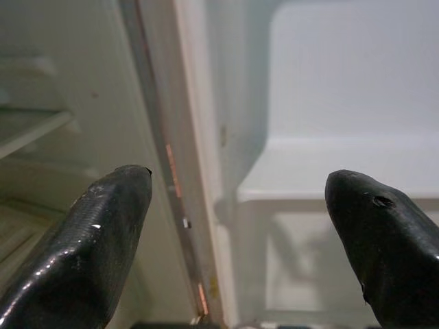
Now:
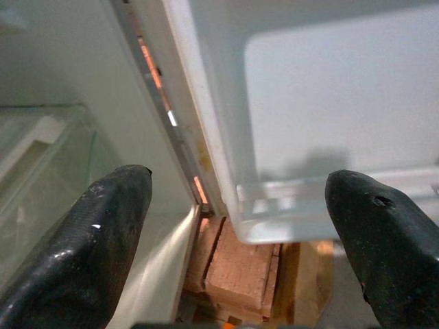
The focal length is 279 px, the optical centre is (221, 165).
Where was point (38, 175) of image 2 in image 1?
hidden
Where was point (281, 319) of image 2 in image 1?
out of view
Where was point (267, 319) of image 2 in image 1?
out of view
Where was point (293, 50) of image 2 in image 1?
[308, 228]
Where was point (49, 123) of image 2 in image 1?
hidden
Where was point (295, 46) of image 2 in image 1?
[311, 226]
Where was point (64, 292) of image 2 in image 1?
on the gripper
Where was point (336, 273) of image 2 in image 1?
out of view
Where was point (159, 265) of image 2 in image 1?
out of view
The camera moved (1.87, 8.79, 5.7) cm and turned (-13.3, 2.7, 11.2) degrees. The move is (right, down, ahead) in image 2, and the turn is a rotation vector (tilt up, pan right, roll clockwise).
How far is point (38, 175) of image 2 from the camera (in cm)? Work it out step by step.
In image 1: hidden, so can't triangulate
Depth by eye ≈ 28.1 cm
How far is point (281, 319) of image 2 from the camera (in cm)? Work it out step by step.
In image 1: out of view, so can't triangulate
Depth by eye ≈ 54.3 cm
